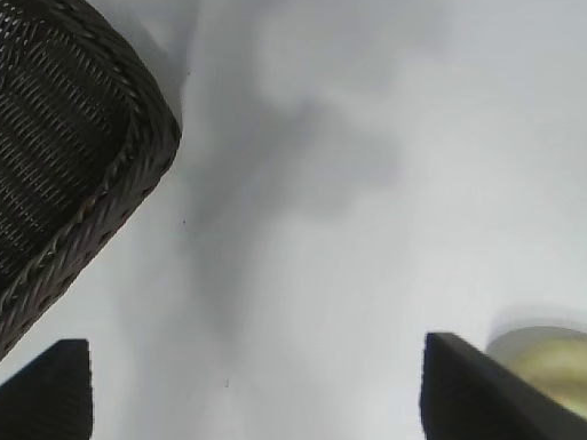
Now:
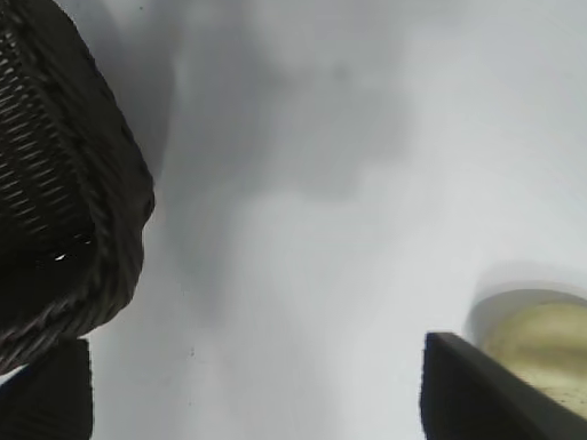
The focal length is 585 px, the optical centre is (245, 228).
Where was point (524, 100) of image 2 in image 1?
[531, 156]
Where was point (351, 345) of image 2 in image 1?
[377, 378]
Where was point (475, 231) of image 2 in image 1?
[490, 272]
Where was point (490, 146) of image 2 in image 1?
[501, 197]
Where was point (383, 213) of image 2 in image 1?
[406, 255]
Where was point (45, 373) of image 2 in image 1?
on the gripper
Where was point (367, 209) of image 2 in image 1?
[391, 252]
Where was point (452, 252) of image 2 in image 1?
[469, 291]
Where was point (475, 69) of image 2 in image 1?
[486, 128]
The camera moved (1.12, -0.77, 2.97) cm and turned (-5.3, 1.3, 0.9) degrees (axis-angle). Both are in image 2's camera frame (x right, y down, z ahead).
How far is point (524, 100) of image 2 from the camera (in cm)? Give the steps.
Same point in image 1: (531, 156)
Lens distortion: small
Without the rotation = (531, 156) rotated by (5.3, -1.3, -0.9) degrees = (518, 97)
Parallax in x = 518 − 524 = -6 px, too small to triangulate
Depth by eye ≈ 24.8 cm
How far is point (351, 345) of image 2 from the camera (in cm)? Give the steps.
Same point in image 1: (377, 378)
Lens distortion: small
Without the rotation = (377, 378) rotated by (5.3, -1.3, -0.9) degrees = (363, 319)
Parallax in y = 319 − 345 = -26 px
Pixels from centre = 319 − 228 = 91 px
Depth = (focal length × move down − pixels from centre × move ahead) ÷ parallax = (585 × (-0.77) − 91 × 2.97) ÷ (-26) = (-450.45 − 270.27) ÷ (-26) = -720.72 ÷ (-26) = 27.7 cm
